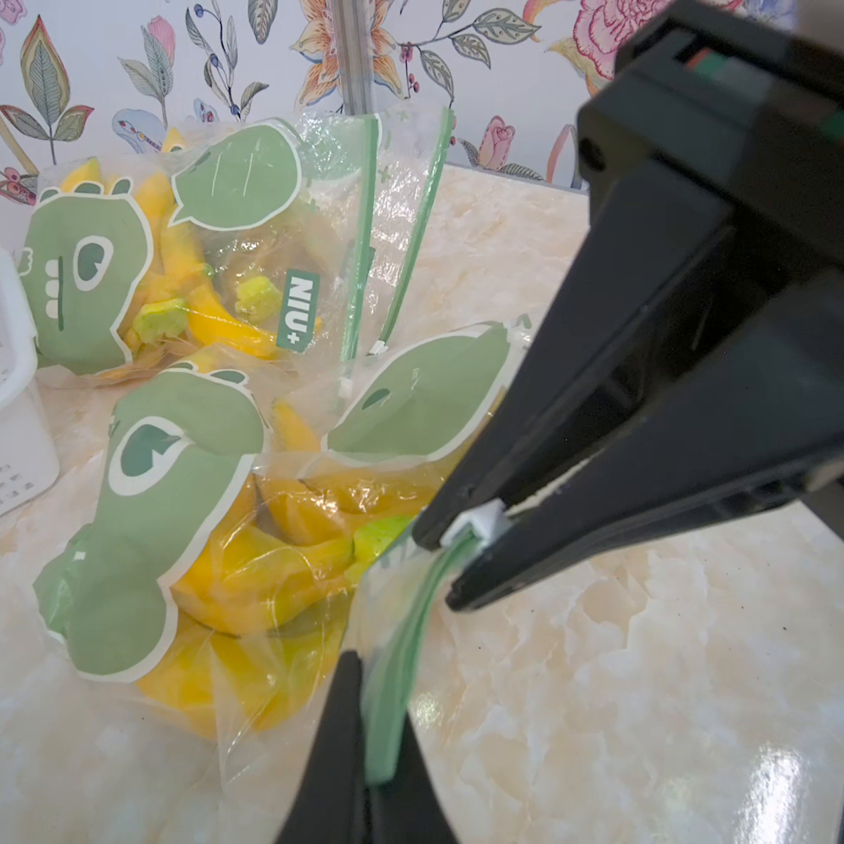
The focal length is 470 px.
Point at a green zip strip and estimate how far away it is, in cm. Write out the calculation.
Pixel: (445, 130)
Edge pixels: (385, 342), (452, 110)
Size in the image = sqrt((452 - 385)^2 + (342 - 110)^2) = 241 px
Physical size: about 22.3 cm
Distance from the camera = focal length * physical size / size in the image = 470 * 22.3 / 241 = 43.5 cm
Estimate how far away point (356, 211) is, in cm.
40.0
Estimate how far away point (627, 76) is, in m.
0.085
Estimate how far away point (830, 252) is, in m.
0.062
